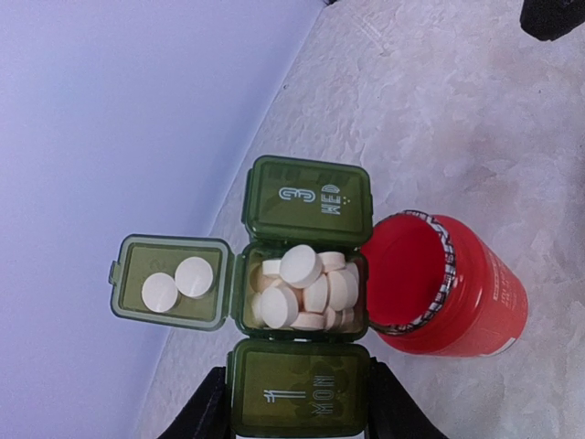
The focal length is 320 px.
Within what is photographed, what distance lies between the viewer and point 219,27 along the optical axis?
18.72 inches

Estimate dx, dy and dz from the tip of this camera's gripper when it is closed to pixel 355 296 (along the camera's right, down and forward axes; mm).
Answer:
(17, -27, 1)

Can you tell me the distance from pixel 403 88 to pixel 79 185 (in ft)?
1.52

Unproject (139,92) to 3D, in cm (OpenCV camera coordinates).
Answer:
(-24.0, -19.8, 43.9)

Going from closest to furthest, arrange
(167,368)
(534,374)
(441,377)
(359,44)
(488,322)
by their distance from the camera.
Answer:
(488,322) < (534,374) < (441,377) < (359,44) < (167,368)

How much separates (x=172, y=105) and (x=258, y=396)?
49.1 centimetres

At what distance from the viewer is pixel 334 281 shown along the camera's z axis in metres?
0.09

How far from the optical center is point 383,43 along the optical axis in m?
0.33

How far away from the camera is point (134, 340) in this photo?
1.684 feet

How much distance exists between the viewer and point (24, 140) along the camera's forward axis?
14.10 inches

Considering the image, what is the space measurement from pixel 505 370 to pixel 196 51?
0.56 meters

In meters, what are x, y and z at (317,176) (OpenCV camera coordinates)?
(0.008, -0.014, 0.106)

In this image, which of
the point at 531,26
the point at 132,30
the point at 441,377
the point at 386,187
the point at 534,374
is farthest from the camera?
the point at 132,30

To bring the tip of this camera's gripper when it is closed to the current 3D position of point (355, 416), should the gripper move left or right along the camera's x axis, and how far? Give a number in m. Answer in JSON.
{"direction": "right", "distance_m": 0.017}

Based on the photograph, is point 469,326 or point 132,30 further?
point 132,30

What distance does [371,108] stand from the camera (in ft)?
1.01

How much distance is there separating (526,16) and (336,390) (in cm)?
13.0

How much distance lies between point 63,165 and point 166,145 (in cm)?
17.2

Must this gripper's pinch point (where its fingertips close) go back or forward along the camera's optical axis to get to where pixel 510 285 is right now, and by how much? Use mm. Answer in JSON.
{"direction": "forward", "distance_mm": 20}

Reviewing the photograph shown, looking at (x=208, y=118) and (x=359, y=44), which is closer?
(x=359, y=44)

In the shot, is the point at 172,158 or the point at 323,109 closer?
the point at 323,109

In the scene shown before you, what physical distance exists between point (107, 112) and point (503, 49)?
19.99 inches

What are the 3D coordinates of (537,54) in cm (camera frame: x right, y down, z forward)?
(18.5, -12.6, 17.3)

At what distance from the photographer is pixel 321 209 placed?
0.334 feet

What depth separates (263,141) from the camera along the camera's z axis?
48.2 cm

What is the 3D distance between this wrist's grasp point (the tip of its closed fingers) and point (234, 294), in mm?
34

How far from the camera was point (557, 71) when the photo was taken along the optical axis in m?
0.16
